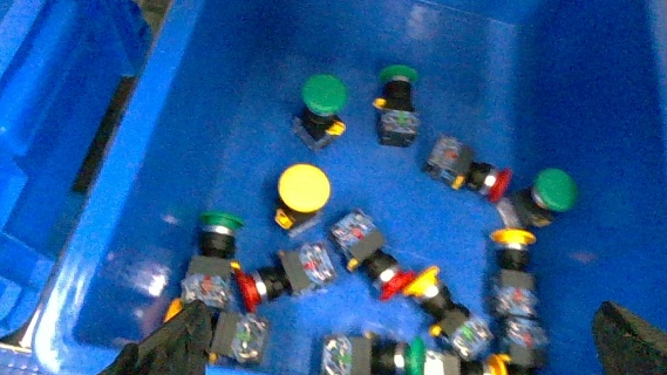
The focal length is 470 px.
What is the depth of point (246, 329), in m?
0.330
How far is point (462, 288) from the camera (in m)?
0.400
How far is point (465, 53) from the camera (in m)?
0.522
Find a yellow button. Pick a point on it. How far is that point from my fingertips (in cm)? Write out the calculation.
Where the fingertips would meet: at (394, 310), depth ≈ 10.2 cm
Yellow button: at (303, 182), depth ≈ 35.7 cm
Forward = object depth − fingertip depth = 35.7 − 10.2 = 25.5 cm
Right of the fingertips ≈ -4.7 cm
Down from the fingertips ≈ -4.4 cm
Straight-line distance = √(forward² + right² + down²) = √(25.5² + (-4.7)² + (-4.4)²) = 26.3 cm
